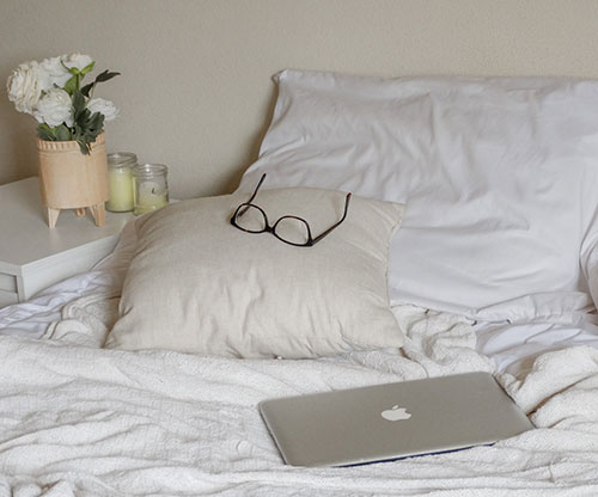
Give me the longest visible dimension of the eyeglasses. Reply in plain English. Roughly 0.15 m at its longest.
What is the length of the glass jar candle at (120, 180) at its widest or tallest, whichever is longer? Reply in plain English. My estimate is 0.11 m.
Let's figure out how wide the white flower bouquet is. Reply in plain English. Close to 0.18 m.
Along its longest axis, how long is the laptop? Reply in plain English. It's about 0.32 m long.
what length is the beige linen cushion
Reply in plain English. 0.37 m end to end.
